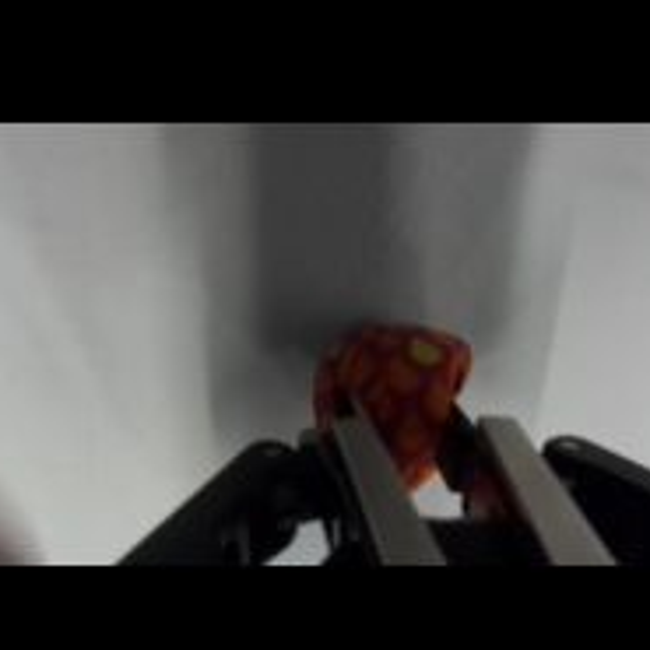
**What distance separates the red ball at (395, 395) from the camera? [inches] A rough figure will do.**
It's roughly 5 in from the lens.

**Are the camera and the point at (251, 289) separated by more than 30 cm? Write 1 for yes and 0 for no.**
0

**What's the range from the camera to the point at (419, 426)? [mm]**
It's roughly 123 mm from the lens.

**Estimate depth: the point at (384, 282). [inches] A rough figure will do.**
Its depth is about 6 in.

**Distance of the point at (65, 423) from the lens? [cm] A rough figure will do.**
Approximately 16 cm.

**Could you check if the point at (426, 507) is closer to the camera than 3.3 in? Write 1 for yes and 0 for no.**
0

